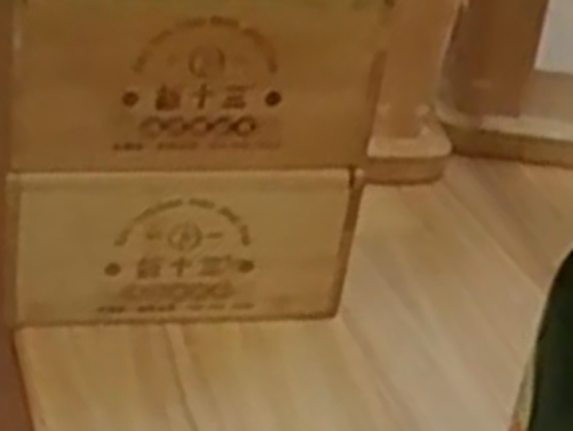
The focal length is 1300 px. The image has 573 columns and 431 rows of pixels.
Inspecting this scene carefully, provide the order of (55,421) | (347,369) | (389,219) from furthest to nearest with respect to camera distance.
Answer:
(389,219) > (347,369) > (55,421)

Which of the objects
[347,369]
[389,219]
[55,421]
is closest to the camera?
[55,421]

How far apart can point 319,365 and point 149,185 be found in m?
0.12

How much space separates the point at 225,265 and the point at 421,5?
0.617 ft

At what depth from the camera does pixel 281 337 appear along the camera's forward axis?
617 millimetres

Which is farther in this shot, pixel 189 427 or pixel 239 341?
pixel 239 341

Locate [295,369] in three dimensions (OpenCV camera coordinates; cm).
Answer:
(0.4, 7.1, 59.7)

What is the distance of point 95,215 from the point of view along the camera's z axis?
564 millimetres

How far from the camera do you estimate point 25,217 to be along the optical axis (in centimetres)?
56.1

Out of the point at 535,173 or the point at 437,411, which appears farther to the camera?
the point at 535,173

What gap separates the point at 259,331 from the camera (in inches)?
24.32

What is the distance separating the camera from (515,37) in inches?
30.08

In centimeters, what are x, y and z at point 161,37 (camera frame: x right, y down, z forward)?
(-5.1, -7.3, 53.2)

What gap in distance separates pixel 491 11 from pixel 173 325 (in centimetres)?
28.4

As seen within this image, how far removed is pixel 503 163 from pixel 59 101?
0.34m

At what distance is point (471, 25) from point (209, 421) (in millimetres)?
321

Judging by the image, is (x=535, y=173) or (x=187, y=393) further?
(x=535, y=173)

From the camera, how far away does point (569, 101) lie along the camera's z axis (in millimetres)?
774

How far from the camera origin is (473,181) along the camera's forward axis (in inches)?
30.89

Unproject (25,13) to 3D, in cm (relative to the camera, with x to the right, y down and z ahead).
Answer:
(-10.2, -7.9, 51.0)

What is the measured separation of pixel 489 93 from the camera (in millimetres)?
786

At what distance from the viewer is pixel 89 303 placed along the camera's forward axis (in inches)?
23.18

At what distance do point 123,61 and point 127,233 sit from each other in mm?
82
